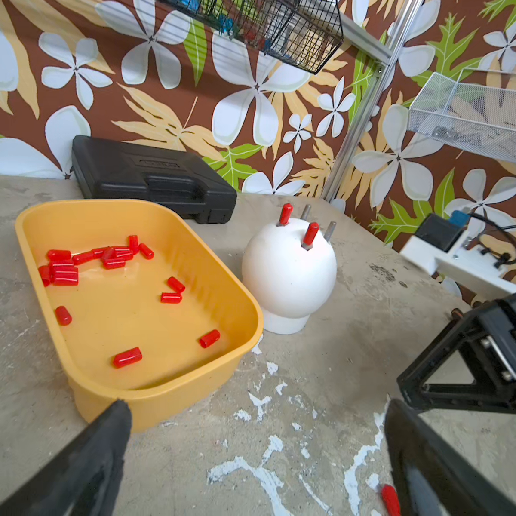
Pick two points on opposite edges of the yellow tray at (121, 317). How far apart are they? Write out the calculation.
Physical size ≈ 16.2 cm
Edges: (50, 332), (226, 267)
Apparent size = √((226 − 50)² + (332 − 267)²) = 188 px
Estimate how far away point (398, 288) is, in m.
0.577
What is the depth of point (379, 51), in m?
0.740
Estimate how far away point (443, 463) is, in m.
0.068
